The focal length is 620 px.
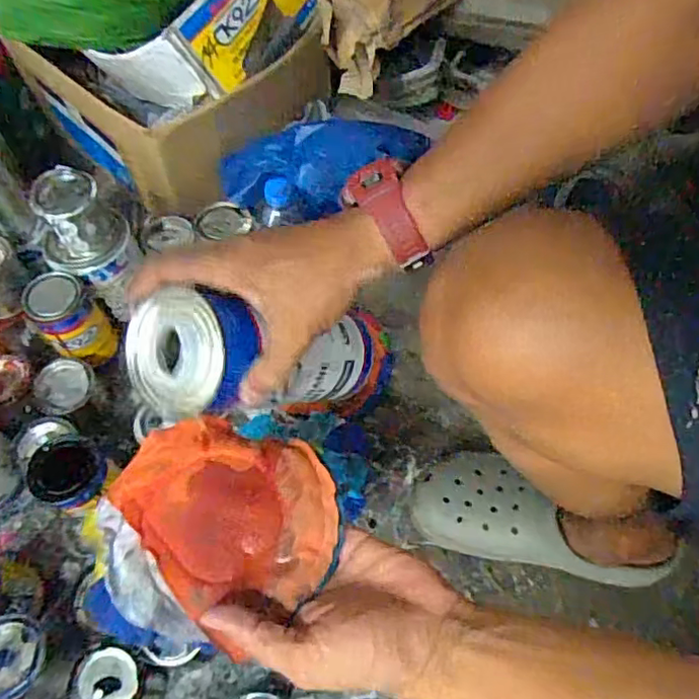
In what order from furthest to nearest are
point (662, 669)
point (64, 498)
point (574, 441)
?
point (64, 498)
point (574, 441)
point (662, 669)

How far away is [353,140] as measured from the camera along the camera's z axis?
798 mm

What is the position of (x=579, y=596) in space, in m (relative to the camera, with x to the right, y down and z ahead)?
(0.251, 0.268, 0.676)

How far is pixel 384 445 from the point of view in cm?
76.7

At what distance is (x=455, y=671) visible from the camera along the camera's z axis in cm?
32.0

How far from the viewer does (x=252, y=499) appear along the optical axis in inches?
15.43

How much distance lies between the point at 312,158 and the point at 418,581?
0.572 meters

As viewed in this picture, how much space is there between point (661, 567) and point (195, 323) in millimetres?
549

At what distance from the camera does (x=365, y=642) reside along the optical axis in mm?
325

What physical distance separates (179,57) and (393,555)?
64.5cm

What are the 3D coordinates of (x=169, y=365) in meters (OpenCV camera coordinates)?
(-0.116, 0.010, 0.399)

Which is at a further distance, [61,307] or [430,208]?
[61,307]

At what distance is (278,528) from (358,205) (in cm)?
21.1

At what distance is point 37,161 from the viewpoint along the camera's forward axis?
34.48 inches

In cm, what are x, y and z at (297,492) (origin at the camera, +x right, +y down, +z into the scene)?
(-3.3, 9.1, 39.6)

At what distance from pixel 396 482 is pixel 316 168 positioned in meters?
0.402

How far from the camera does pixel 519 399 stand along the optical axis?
1.039 feet

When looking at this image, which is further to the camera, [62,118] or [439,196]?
[62,118]

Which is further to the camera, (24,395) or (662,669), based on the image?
(24,395)

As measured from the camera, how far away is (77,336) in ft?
2.446

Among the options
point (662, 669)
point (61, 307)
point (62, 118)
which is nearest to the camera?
point (662, 669)

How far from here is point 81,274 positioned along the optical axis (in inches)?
28.92

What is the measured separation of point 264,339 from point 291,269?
48mm
